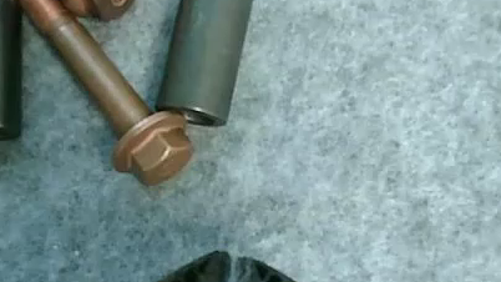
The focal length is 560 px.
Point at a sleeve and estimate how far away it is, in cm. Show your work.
Position in the image: (206, 46)
Endpoints: (170, 41), (241, 56)
Span in the image = sqrt((241 - 170)^2 + (56 - 41)^2) = 73 px
Real span: about 1.7 cm
Distance = focal length * real span / span in the image = 560 * 1.7 / 73 = 13.0 cm
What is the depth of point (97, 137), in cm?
14.3
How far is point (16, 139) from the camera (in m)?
0.144
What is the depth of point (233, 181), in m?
0.139
